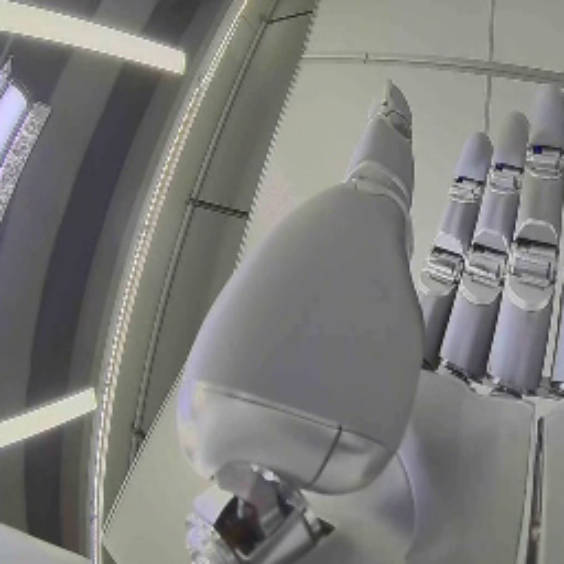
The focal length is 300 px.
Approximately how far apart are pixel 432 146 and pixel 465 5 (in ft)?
1.849

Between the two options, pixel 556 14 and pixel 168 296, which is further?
pixel 168 296

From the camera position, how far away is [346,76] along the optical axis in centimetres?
108.6

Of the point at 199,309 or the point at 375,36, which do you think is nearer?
the point at 375,36

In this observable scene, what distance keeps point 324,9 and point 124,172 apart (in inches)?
56.63

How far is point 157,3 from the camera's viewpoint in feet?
5.515

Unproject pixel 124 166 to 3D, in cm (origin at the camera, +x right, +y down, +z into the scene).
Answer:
(-104.8, -52.8, 181.6)

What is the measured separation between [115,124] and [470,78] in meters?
1.988

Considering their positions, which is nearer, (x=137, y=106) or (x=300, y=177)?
(x=300, y=177)

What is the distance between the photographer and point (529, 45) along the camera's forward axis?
666 millimetres

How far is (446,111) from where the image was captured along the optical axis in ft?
2.794

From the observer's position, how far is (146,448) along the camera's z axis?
103.9 centimetres

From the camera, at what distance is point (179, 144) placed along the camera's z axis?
6.112ft

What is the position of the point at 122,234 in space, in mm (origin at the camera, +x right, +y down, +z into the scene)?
(-947, -175, 1699)

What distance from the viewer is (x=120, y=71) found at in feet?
5.409

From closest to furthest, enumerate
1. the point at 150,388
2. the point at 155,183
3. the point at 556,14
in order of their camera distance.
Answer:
1. the point at 556,14
2. the point at 155,183
3. the point at 150,388

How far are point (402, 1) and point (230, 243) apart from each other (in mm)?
1416

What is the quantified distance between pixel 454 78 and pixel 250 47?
167.8 cm

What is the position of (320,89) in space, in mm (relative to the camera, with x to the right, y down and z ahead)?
(138, -647, 1148)

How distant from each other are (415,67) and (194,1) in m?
1.784

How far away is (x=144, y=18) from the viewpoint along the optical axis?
5.449ft

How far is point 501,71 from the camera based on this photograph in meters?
0.735

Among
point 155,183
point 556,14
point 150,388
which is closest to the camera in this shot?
point 556,14
